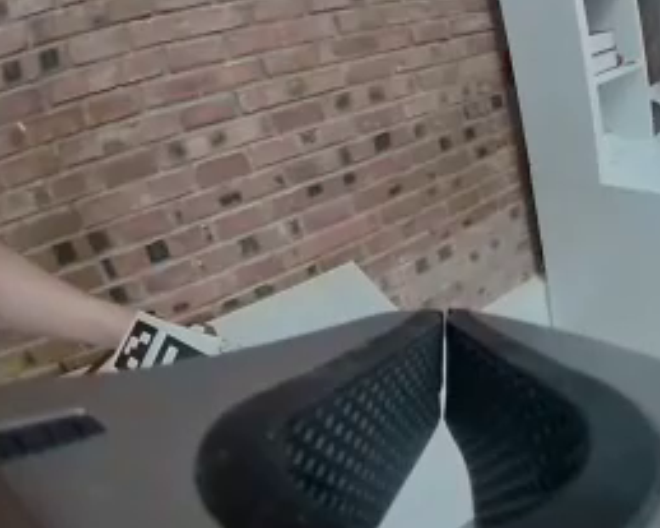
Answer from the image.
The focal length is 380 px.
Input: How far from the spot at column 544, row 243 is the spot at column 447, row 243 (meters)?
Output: 0.333 meters.
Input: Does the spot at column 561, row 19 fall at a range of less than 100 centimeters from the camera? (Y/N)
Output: Y.
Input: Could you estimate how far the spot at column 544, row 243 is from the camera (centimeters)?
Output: 108.5 centimeters.
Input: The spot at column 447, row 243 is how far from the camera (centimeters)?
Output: 104.6 centimeters.
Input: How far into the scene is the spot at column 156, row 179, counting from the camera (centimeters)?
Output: 77.7 centimeters.
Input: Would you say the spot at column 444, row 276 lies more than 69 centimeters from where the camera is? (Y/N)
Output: Y.
